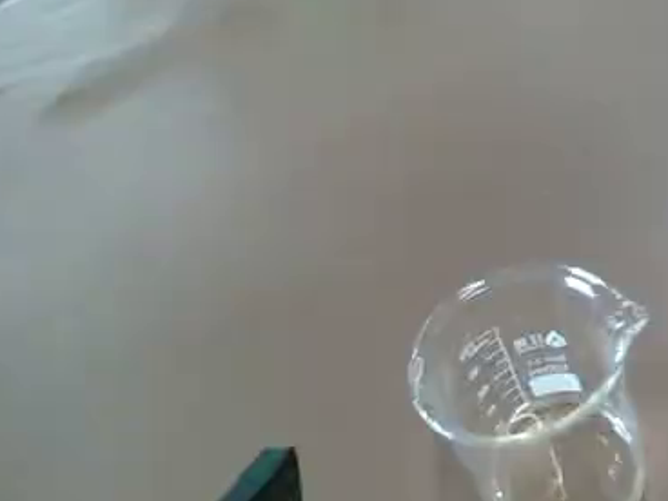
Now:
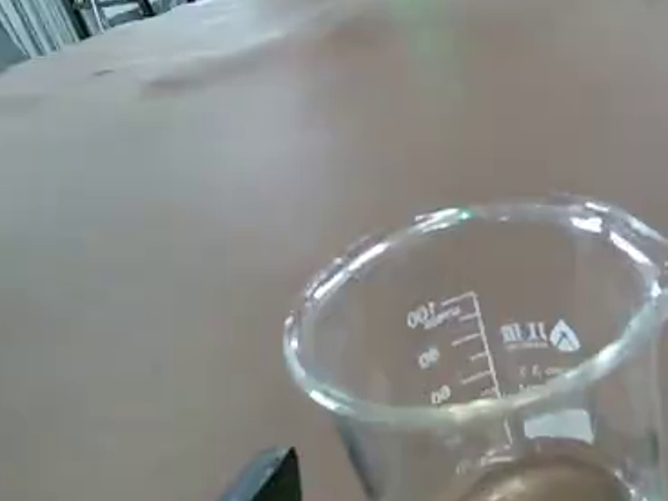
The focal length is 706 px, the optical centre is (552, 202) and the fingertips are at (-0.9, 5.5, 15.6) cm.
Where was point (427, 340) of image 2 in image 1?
[472, 363]
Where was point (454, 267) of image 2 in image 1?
[485, 317]
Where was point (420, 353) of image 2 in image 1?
[469, 372]
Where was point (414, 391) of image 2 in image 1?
[469, 395]
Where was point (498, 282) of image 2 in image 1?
[509, 317]
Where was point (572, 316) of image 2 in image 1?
[559, 329]
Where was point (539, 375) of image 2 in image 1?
[540, 362]
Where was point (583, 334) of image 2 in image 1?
[568, 338]
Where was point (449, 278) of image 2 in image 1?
[482, 324]
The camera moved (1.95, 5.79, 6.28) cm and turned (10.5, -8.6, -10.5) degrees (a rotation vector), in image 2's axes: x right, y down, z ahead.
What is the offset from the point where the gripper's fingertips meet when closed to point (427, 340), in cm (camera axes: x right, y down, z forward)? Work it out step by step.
Match in image 1: (472, 363)
Lens distortion: small
With the camera's turn undone = (472, 363) rotated by (-10.5, 8.6, 10.5) degrees = (535, 495)
Shift in y = 495 - 340 = 155 px
Pixels from centre = 495 - 202 = 293 px
Depth = (focal length · move down - pixels from centre · move ahead) / shift = (706 · 5.79 - 293 · 6.28) / 155 = (4087.74 - 1840.04) / 155 = 2247.7 / 155 = 14.5 cm
Right of the camera = (x - centre x) · depth / focal length = (427 - 552) · 14.5 / 706 = -2.6 cm
Down from the camera = (y - centre y) · depth / focal length = (340 - 202) · 14.5 / 706 = 2.8 cm
Offset = (right, down, depth) - fingertips = (-2.6, 2.8, 14.5) - (-0.9, 5.5, 15.6) = (-1.7, -2.7, -1.1) cm
Would the fingertips close on that exact spot? no
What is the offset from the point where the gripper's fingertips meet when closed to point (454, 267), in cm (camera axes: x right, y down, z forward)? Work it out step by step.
Match in image 1: (485, 317)
Lens distortion: small
With the camera's turn undone = (485, 317) rotated by (-10.5, 8.6, 10.5) degrees = (557, 449)
Shift in y = 449 - 267 = 182 px
Pixels from centre = 449 - 202 = 247 px
Depth = (focal length · move down - pixels from centre · move ahead) / shift = (706 · 5.79 - 247 · 6.28) / 182 = (4087.74 - 1551.16) / 182 = 2536.58 / 182 = 13.9 cm
Right of the camera = (x - centre x) · depth / focal length = (454 - 552) · 13.9 / 706 = -1.9 cm
Down from the camera = (y - centre y) · depth / focal length = (267 - 202) · 13.9 / 706 = 1.3 cm
Offset = (right, down, depth) - fingertips = (-1.9, 1.3, 13.9) - (-0.9, 5.5, 15.6) = (-1.0, -4.2, -1.7) cm
Would the fingertips close on that exact spot? no
